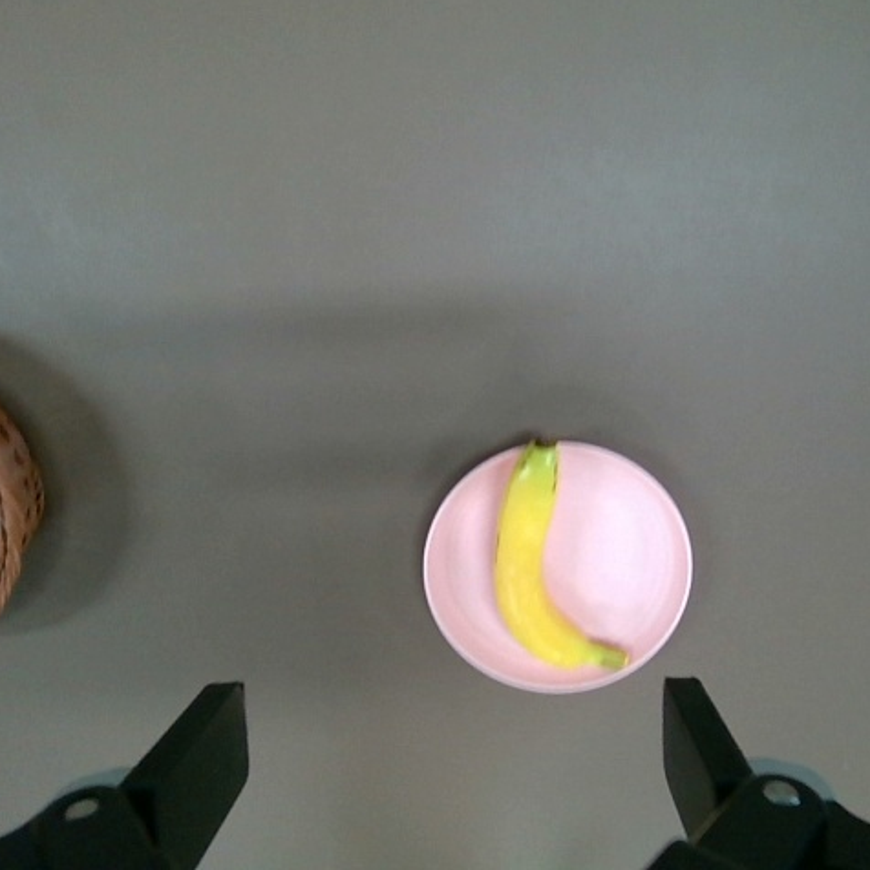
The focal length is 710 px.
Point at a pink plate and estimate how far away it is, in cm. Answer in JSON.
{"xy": [616, 563], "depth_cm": 53.1}
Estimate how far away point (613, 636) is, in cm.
54.2
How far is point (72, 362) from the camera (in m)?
0.519
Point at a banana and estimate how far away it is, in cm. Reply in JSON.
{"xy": [530, 615], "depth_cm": 51.7}
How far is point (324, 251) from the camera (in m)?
0.492
